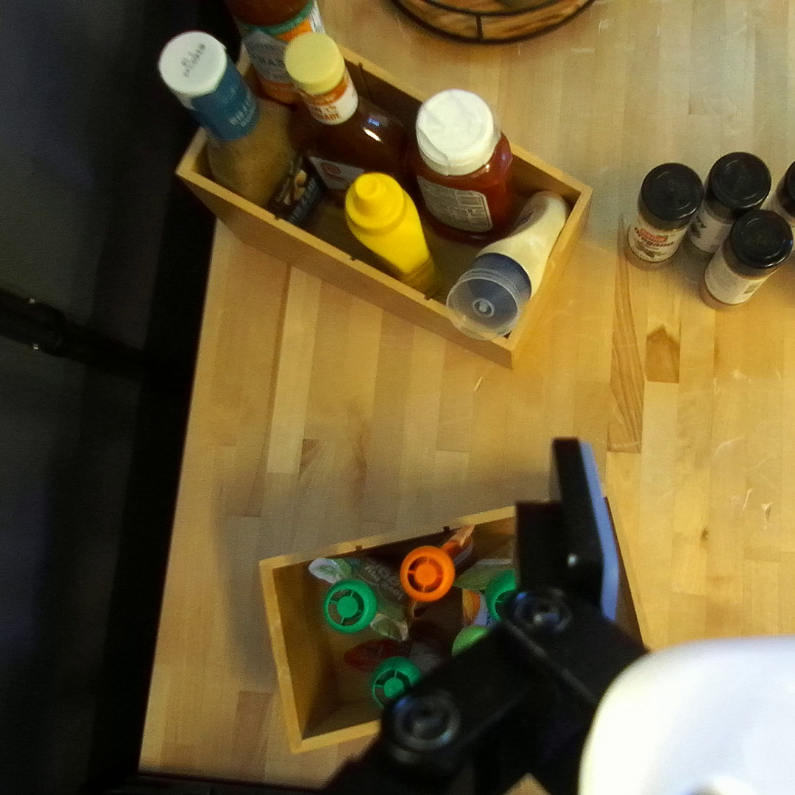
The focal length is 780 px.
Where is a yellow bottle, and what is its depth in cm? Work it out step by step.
Location: (380, 208)
Opposite edges: (374, 252), (417, 215)
Apparent size = √((417 - 374)² + (252 - 215)²) = 57 px
Actual size ≈ 3.9 cm
Distance from the camera = focal length · actual size / apparent size = 780 · 3.9 / 57 = 53.4 cm
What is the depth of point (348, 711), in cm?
55.5
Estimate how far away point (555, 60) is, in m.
0.692
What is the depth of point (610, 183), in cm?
67.1
